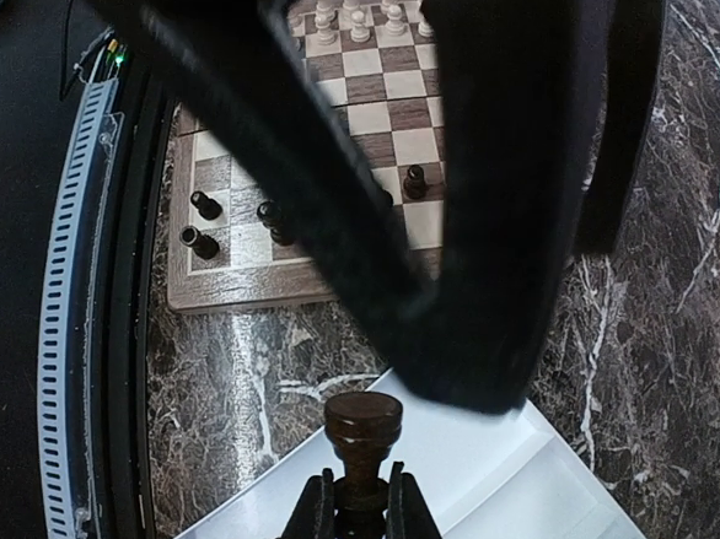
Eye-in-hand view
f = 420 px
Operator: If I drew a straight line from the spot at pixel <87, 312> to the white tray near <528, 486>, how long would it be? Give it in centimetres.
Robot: 36.8 centimetres
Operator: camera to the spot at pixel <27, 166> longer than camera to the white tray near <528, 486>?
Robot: Yes
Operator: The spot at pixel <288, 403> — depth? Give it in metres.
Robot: 0.280 metres
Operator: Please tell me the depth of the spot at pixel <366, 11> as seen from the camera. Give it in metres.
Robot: 0.334 metres
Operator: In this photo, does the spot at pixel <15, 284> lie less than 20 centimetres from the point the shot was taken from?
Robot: No
